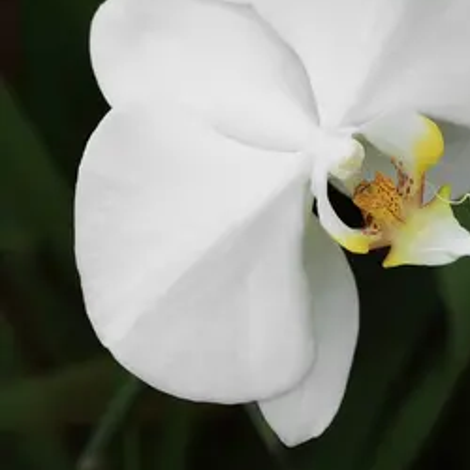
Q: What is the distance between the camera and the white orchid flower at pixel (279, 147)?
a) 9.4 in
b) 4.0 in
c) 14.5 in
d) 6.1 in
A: c
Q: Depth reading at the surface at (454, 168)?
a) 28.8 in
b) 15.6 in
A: b
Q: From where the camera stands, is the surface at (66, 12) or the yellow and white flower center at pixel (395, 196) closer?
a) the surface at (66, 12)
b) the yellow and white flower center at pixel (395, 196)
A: b
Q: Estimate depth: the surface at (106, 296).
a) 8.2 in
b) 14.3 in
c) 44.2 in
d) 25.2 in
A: b
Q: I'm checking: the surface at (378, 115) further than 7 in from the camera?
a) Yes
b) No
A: a
